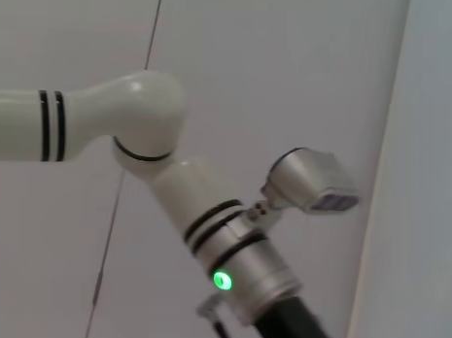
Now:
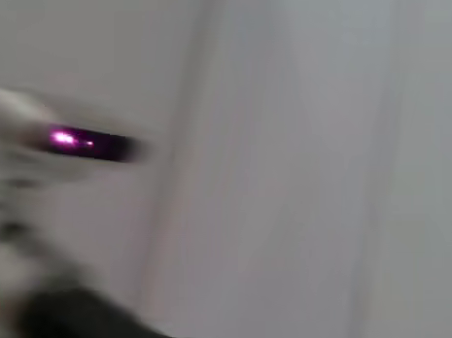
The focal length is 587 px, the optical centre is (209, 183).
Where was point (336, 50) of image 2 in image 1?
out of view
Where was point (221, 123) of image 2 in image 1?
[438, 109]
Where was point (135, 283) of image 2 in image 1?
[345, 270]
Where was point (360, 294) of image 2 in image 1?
out of view
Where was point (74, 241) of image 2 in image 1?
[285, 228]
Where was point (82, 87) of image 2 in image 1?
[292, 80]
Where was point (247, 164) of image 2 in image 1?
out of view
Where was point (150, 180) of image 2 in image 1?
[359, 168]
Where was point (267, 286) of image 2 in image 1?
out of view
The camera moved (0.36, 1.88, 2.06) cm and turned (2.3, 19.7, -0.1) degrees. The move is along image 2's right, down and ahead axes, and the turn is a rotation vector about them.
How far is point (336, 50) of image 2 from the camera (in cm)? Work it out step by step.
In image 1: out of view, so can't triangulate
Depth by eye ≈ 66.1 cm
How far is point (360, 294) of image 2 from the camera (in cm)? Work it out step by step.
In image 1: out of view, so can't triangulate
Depth by eye ≈ 55.2 cm
